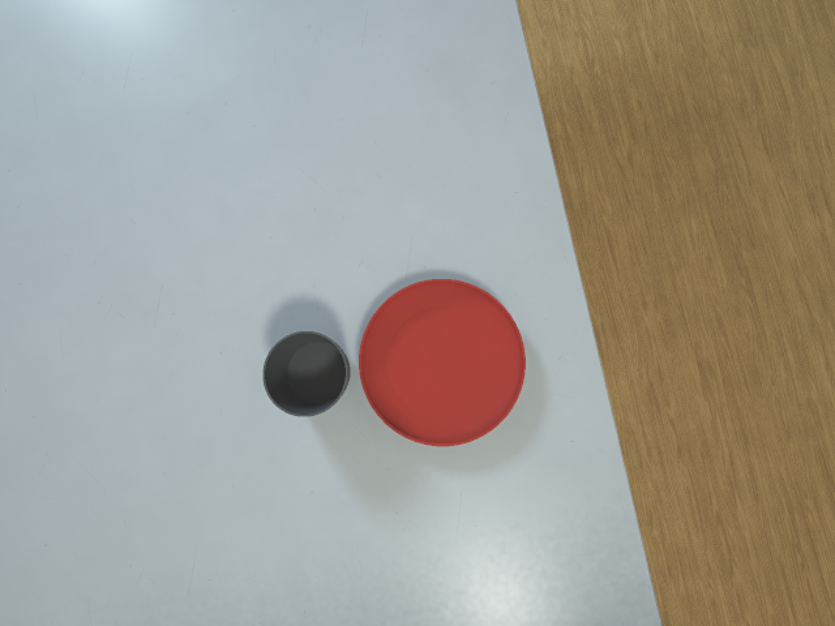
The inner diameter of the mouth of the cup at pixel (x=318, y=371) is 61 mm.
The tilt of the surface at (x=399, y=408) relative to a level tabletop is 21 deg.
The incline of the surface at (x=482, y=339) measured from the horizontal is 0 deg.
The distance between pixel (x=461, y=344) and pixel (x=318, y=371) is 123 mm.
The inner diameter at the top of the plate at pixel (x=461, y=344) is 134 mm.
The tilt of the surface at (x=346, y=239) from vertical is 90 deg.
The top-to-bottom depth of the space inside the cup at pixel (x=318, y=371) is 45 mm.
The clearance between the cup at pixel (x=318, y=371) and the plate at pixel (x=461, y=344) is 7 mm.
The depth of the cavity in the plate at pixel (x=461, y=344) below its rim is 13 mm.
